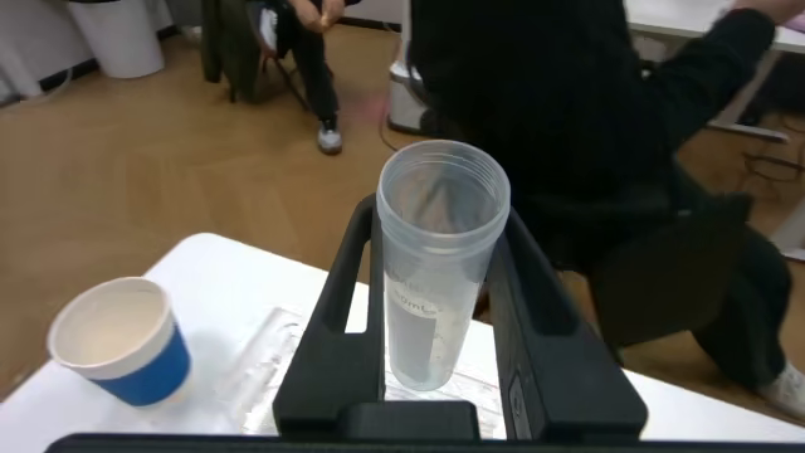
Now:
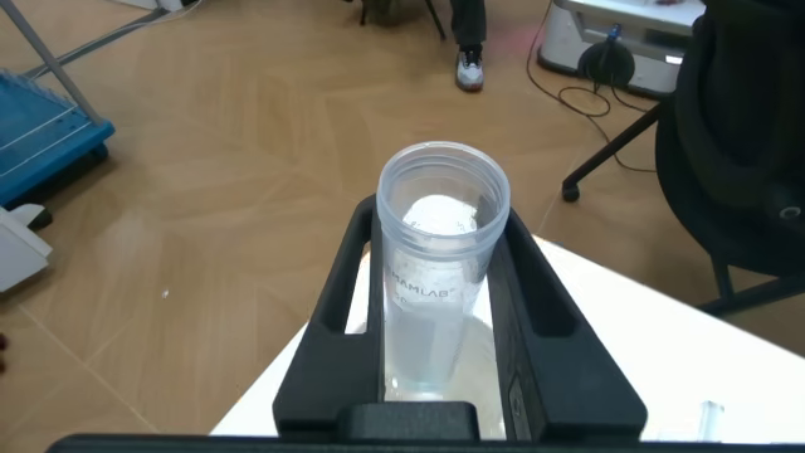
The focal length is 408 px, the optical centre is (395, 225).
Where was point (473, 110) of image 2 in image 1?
[335, 170]
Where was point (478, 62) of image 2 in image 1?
[335, 128]
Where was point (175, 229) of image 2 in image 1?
[35, 313]
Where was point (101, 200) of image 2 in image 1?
out of view
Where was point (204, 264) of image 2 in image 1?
hidden
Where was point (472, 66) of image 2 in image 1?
[330, 132]
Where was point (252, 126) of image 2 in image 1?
[122, 203]
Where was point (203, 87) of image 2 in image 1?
[68, 170]
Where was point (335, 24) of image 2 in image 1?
[206, 103]
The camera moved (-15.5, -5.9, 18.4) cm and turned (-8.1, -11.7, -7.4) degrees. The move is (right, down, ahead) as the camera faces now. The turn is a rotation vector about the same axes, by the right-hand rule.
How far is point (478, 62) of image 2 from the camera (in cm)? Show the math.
Match in image 1: (335, 128)
Lens distortion: small
Corrected for the turn = (335, 128) rotated by (8.1, 11.7, 7.4) degrees = (435, 63)
Parallax in x = 435 - 478 = -43 px
Pixels from centre = 435 - 395 = 40 px
Depth = (focal length * move right - pixels from centre * move ahead) / parallax = (408 * (-15.5) - 40 * 18.4) / (-43) = (-6324 - 736) / (-43) = -7060 / (-43) = 164.2 cm
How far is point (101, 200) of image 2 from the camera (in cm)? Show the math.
Match in image 1: out of view, so can't triangulate
Depth ≈ 135.1 cm
